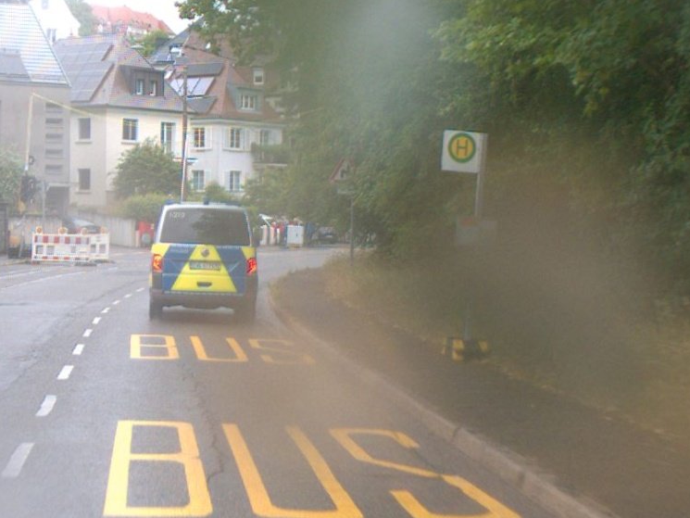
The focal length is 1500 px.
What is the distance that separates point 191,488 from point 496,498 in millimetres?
1844

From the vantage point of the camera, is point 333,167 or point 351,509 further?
point 333,167

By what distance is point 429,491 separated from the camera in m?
9.37

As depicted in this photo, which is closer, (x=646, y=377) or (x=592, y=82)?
(x=646, y=377)

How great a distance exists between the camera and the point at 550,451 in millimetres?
10077

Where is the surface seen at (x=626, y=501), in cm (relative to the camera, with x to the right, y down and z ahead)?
(152, 125, 834)

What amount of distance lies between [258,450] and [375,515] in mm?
2439

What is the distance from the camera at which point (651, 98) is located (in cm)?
1717

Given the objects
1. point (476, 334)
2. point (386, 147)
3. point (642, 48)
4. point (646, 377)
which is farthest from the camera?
point (386, 147)

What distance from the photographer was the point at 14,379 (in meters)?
14.8

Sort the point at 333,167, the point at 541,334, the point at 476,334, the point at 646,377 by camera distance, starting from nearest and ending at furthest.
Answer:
the point at 646,377
the point at 541,334
the point at 476,334
the point at 333,167

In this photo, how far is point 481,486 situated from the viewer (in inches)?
374

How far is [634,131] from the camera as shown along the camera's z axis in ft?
56.0

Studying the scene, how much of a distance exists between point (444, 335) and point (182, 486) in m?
11.6

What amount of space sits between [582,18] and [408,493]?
28.1 ft

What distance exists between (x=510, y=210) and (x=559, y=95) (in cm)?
301

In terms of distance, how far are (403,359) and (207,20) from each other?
26523mm

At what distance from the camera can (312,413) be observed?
1295cm

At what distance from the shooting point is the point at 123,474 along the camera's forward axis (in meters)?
9.46

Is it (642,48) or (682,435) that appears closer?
(682,435)

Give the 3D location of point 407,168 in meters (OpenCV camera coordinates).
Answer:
(1.07, -1.51, 26.33)

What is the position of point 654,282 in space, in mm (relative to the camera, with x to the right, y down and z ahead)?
(3360, 235, 16813)

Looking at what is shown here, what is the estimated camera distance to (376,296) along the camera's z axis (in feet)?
89.5
